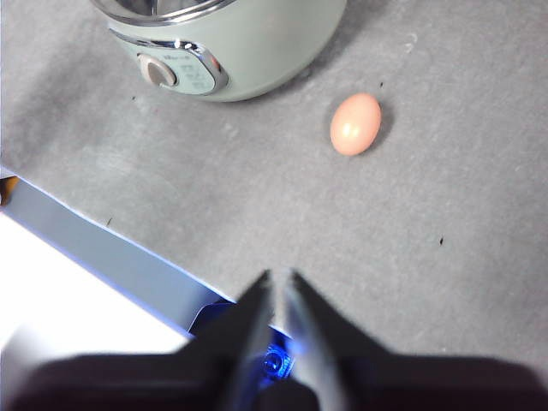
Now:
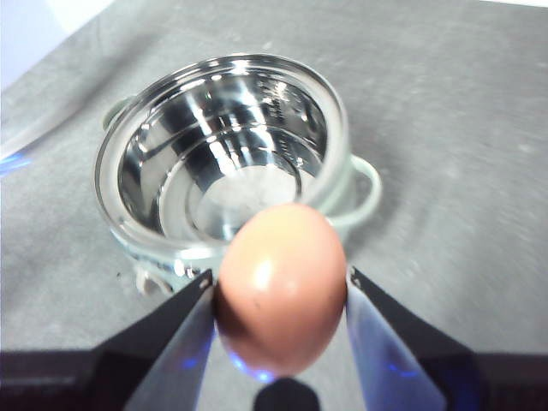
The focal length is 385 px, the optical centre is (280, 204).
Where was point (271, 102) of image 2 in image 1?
out of view
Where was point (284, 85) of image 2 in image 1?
out of view
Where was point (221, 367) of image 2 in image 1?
[235, 156]
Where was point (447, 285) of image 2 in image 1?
[446, 49]
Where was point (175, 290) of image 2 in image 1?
[177, 74]
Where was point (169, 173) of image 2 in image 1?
out of view
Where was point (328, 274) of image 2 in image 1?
moved
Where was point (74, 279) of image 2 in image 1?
[96, 108]
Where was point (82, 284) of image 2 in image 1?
[104, 111]
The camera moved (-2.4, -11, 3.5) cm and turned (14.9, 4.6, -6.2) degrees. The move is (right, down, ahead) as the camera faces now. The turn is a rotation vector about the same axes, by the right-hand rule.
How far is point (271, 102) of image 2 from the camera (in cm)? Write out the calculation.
Match in image 1: out of view, so can't triangulate
Estimated depth ≈ 41.7 cm
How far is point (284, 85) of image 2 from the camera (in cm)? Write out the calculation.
Match in image 1: out of view, so can't triangulate
Estimated depth ≈ 39.4 cm
